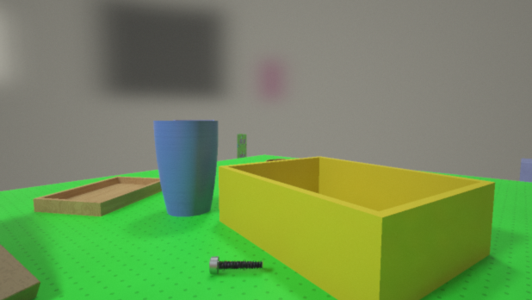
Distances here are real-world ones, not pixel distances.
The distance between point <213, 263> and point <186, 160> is 13.4 centimeters.
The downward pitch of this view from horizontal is 6 degrees.
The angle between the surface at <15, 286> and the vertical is 63 degrees.
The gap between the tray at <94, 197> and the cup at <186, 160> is 5.4 centimeters.
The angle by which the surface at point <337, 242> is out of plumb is 0 degrees.
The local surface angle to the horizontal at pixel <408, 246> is 90 degrees.
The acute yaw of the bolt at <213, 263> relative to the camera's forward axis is 89 degrees.
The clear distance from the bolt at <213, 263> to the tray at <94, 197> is 18.2 centimeters.
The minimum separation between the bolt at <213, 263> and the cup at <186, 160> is 11.8 centimeters.
